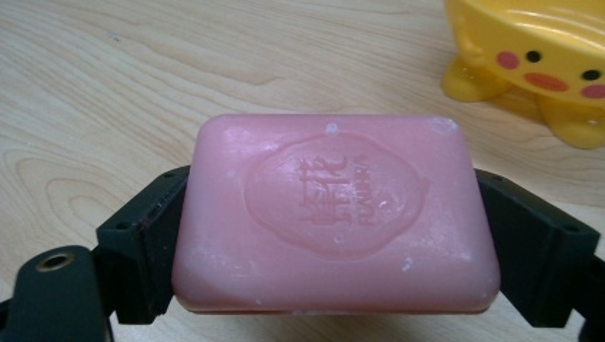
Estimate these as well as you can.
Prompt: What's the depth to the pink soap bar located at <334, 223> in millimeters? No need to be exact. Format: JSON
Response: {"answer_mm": 70}

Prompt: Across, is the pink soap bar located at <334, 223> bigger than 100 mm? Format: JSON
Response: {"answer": false}

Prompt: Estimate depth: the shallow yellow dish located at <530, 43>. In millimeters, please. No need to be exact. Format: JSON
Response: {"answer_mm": 123}

